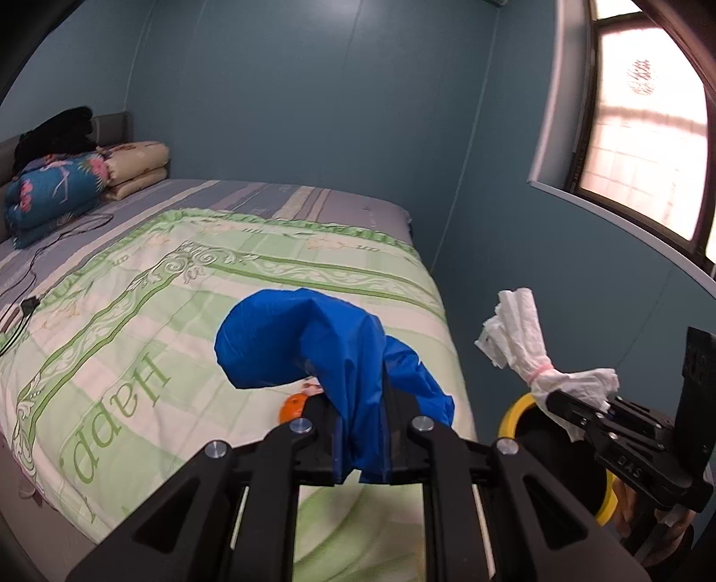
| measured depth of the bed at pixel 134,286 (cm) | 46 |
| the spot at 441,199 range from camera (cm) | 162 |
| the crumpled blue plastic bag at pixel 308,340 depth value (cm) | 10 |
